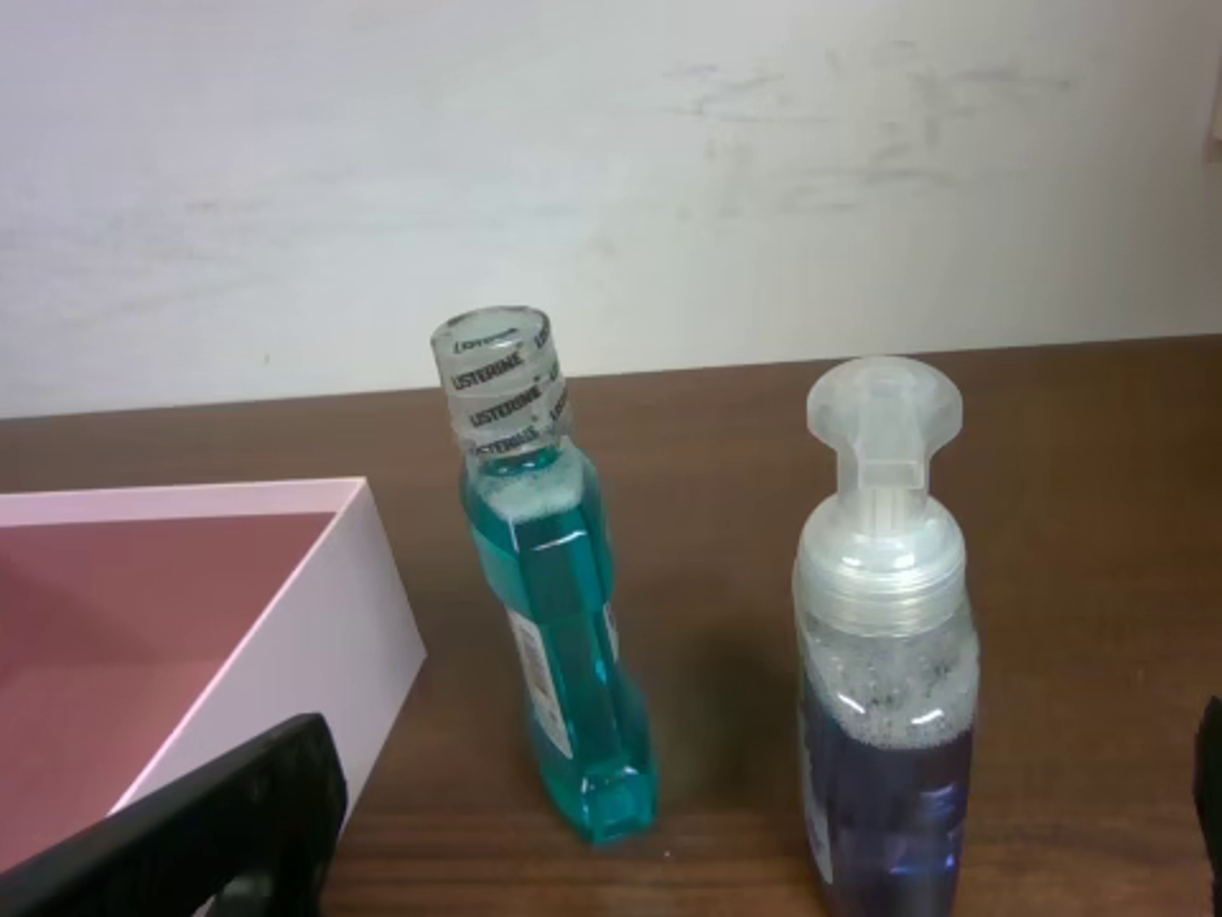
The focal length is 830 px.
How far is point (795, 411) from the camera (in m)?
0.549
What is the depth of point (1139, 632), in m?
0.347
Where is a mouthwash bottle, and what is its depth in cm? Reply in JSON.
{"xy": [530, 495], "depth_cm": 21.8}
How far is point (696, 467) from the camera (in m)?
0.496
